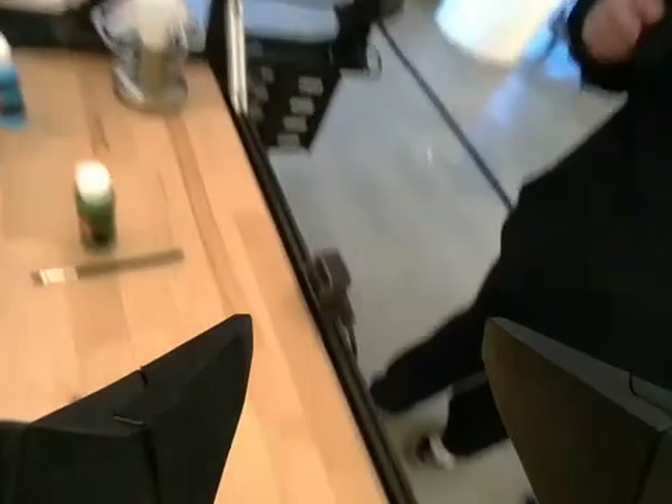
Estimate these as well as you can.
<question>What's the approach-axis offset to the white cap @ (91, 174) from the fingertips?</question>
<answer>11.9 inches</answer>
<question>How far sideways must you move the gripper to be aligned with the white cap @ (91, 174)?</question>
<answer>left: 8.6 inches</answer>
